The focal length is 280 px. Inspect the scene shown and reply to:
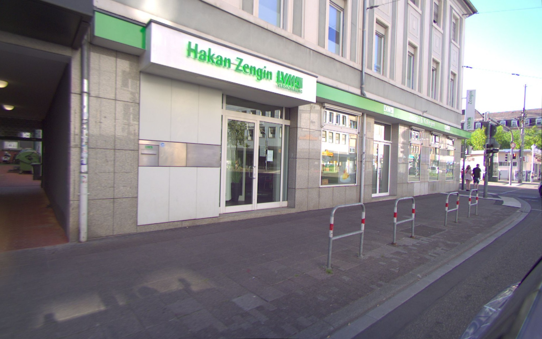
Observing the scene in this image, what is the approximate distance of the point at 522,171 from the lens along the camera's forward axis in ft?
104

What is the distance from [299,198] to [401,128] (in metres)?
7.54

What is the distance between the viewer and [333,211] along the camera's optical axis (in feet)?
27.3

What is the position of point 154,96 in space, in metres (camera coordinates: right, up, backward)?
(-2.24, 1.33, -5.54)

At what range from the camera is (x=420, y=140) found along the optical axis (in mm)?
13718

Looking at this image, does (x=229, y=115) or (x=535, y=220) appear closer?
(x=229, y=115)

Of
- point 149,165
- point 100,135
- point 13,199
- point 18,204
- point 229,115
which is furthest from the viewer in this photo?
point 13,199

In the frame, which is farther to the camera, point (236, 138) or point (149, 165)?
point (236, 138)

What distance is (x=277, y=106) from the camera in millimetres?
8887

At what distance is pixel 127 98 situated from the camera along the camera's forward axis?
5.19 m

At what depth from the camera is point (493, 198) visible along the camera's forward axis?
1339 centimetres

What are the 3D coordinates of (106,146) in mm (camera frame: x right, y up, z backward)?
(-2905, 347, -5048)

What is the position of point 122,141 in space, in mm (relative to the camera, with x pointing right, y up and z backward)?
(-2691, 435, -5189)

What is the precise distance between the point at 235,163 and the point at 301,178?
7.51 ft

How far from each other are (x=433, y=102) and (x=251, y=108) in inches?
424

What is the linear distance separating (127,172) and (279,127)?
16.1 ft

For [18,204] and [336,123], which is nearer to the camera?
[18,204]

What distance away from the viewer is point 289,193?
841cm

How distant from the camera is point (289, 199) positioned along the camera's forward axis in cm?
844

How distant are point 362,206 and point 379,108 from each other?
365 centimetres

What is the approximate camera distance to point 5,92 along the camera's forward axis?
7.69 metres

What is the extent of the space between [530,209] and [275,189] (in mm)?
9441

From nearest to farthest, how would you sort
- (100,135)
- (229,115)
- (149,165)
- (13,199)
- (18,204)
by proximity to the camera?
(100,135) < (149,165) < (229,115) < (18,204) < (13,199)
